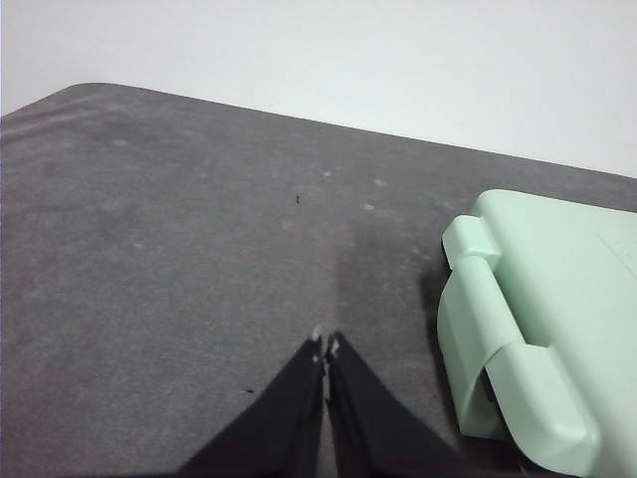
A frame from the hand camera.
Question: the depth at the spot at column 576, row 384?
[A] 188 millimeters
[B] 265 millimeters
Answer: [A]

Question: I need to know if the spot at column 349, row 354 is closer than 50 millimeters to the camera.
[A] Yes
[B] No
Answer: [B]

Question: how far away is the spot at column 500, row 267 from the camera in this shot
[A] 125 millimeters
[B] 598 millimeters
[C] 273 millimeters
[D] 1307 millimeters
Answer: [C]

